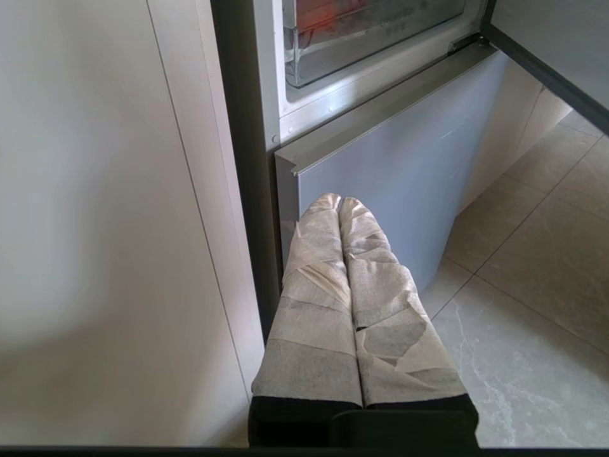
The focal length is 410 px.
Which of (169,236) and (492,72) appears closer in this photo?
(169,236)

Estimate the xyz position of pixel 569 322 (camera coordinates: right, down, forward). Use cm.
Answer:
(82.7, 29.5, 131.1)

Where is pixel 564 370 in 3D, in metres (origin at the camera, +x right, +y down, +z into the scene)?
(0.745, 0.408, 1.201)

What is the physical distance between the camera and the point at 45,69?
1.104 feet

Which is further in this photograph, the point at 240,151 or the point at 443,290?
the point at 443,290

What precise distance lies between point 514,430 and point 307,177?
0.964 m

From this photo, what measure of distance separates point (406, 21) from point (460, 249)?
3.339 feet

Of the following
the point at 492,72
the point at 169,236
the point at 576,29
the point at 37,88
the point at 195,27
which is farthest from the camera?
the point at 492,72

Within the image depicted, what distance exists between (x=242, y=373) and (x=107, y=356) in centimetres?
37.9

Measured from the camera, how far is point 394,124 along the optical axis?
2.140 feet

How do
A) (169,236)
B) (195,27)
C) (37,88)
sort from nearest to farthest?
(37,88) < (195,27) < (169,236)

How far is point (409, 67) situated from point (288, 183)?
33.4 cm

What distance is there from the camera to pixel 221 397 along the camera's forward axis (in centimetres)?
88.5

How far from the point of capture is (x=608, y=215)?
1656mm

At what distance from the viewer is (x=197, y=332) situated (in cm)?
69.5

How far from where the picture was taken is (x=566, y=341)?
126.4cm

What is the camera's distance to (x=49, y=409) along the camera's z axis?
1.782 feet

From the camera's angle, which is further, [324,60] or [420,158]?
[420,158]

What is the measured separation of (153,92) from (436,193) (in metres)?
0.704

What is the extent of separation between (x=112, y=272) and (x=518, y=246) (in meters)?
1.447

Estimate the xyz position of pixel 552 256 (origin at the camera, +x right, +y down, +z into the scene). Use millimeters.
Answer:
(886, 101, 1503)

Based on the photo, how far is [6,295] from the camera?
416 mm

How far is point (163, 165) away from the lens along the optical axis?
47.1 cm
